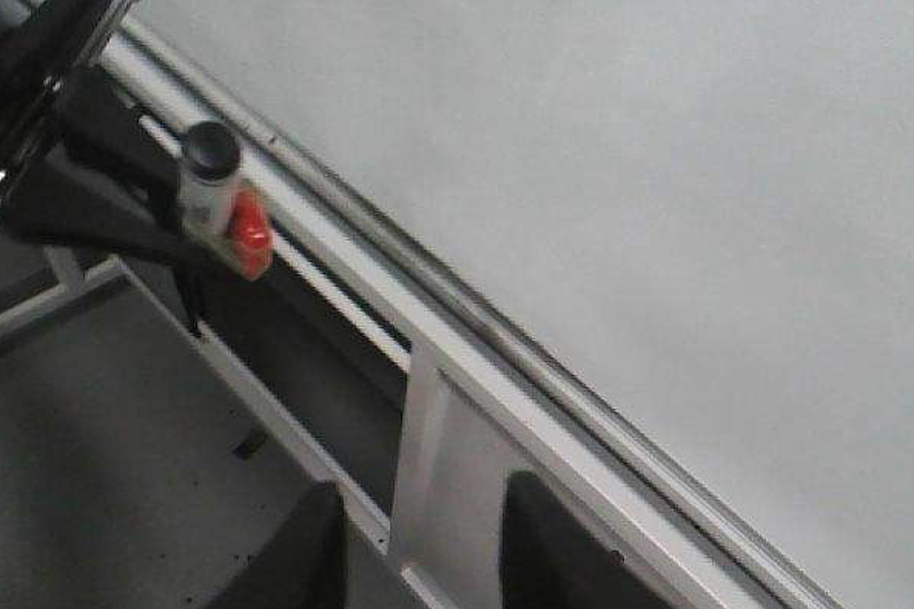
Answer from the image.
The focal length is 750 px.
Q1. In a top-bottom mirrored copy of this photo, which side shows the whiteboard at (665, 165), right or left?
A1. right

Q2. Which way, right or left, should a helper shove the black cap at (210, 147), as seen by the camera, so the gap between it and the gripper grows?
A2. left

